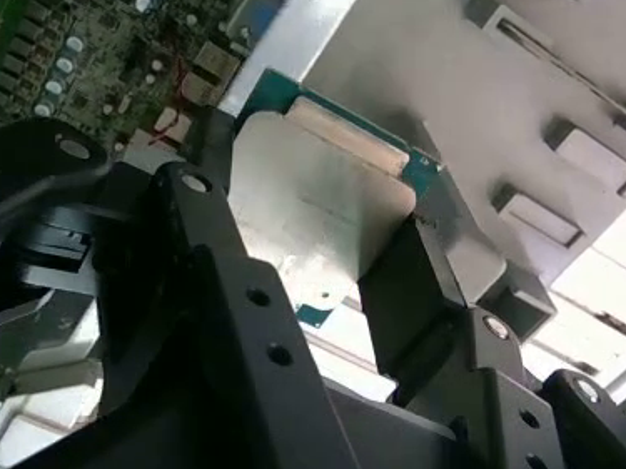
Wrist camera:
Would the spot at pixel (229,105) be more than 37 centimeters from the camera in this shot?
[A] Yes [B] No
B

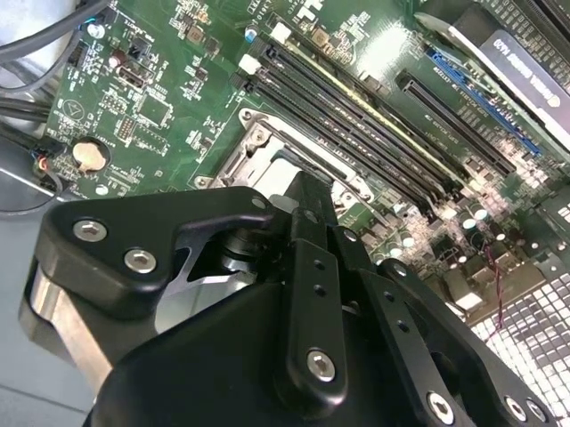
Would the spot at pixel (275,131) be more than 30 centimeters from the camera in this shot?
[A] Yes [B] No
B

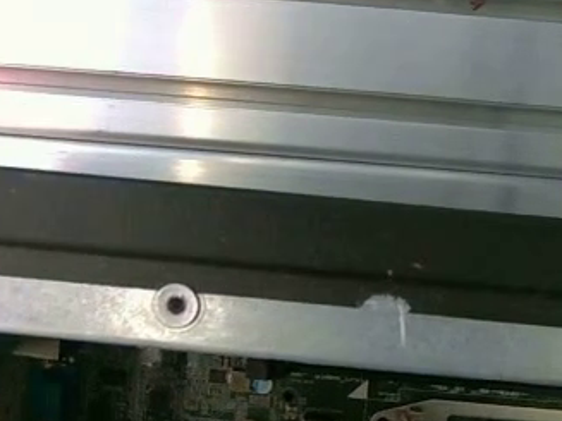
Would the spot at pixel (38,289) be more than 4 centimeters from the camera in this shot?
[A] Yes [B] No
A

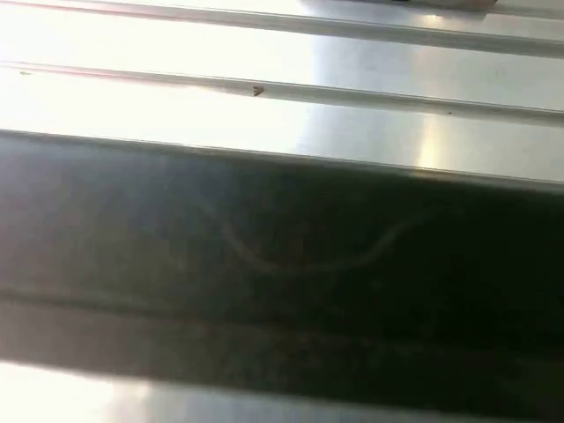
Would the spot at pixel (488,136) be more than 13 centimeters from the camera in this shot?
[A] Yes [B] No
A

